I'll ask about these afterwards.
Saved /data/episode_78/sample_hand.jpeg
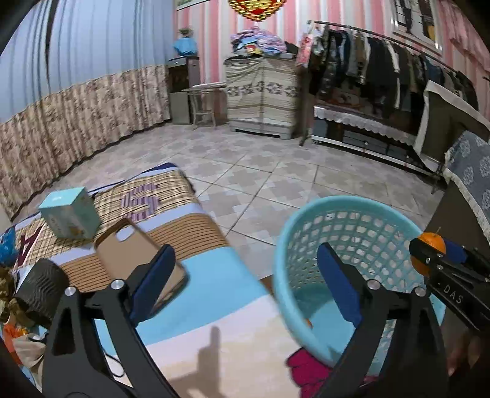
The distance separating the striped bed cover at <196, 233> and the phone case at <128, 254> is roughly 10 cm.
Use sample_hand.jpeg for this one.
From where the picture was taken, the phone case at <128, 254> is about 20 cm away.
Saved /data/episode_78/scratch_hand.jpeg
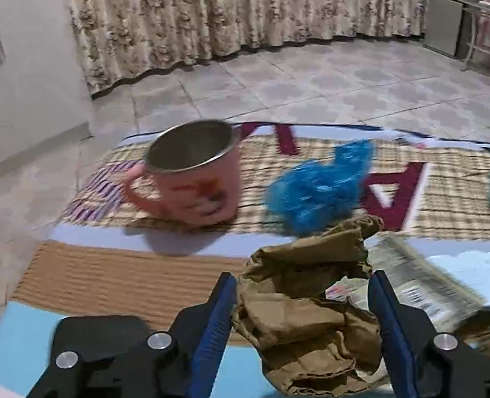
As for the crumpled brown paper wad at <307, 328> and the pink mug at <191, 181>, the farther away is the pink mug.
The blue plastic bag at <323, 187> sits 25 cm from the camera.
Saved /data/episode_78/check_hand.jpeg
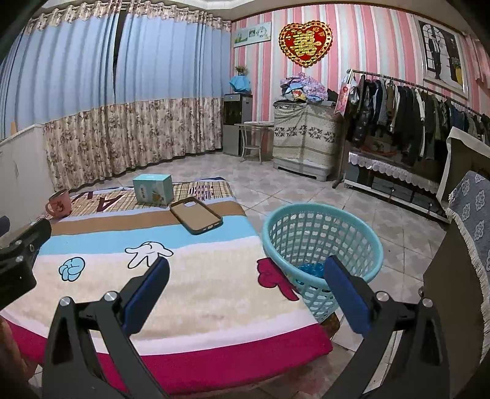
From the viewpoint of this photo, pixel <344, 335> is 53 cm away.
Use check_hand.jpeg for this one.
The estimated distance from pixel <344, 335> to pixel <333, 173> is 198 cm.
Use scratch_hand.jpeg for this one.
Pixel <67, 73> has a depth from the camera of 131 cm.
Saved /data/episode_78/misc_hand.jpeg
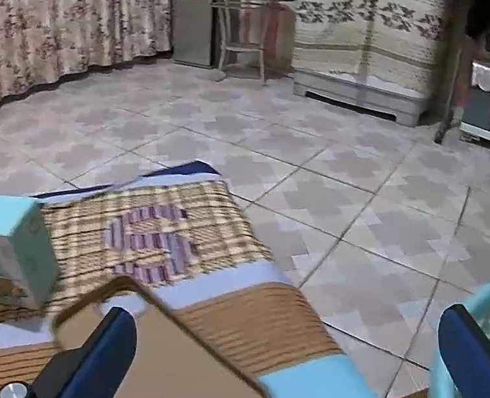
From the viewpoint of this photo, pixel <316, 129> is 179 cm away.
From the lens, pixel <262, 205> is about 127 cm away.
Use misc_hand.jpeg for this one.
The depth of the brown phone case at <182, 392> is 21 cm.
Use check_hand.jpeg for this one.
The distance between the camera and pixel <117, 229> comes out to 36 cm.
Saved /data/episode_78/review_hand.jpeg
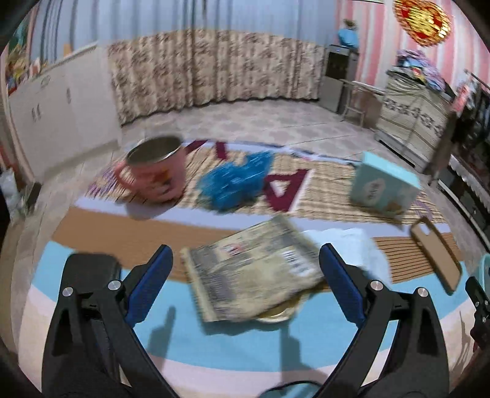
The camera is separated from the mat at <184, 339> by 12 cm.
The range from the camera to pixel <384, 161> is 23 cm.
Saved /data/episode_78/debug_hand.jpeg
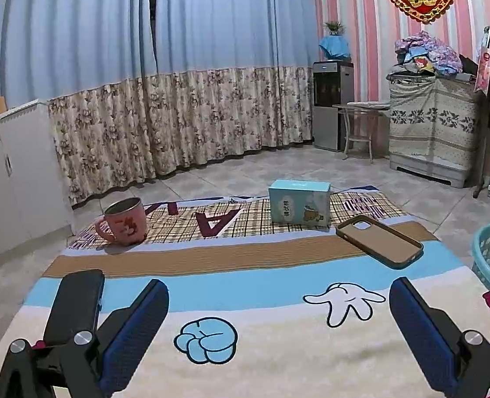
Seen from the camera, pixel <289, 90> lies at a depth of 290 cm.
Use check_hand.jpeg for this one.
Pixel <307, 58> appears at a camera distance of 197 cm.
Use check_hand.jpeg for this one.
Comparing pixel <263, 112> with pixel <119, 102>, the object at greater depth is pixel <263, 112>.
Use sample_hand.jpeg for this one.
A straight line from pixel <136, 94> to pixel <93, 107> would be 67 cm long.
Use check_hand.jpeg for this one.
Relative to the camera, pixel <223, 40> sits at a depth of 241 cm.
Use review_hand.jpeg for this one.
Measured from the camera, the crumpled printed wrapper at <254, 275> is 15 cm away.
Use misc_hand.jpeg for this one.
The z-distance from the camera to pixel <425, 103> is 187 cm.
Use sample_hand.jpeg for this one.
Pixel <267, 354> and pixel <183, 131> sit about 248 cm from each other.
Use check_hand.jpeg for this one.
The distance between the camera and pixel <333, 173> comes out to 216 cm.
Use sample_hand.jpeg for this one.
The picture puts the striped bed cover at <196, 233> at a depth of 23 cm.
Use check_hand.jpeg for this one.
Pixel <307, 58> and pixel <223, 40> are 158 cm apart.
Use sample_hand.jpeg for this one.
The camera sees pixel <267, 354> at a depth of 12 cm.
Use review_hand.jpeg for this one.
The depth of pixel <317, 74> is 228 cm.
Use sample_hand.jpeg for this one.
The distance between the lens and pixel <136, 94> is 203 cm.
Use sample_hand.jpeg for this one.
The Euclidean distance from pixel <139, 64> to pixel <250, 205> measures 248 cm.
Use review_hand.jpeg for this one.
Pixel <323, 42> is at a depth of 192 cm.
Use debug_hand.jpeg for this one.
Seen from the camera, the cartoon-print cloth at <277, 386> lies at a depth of 20 cm.
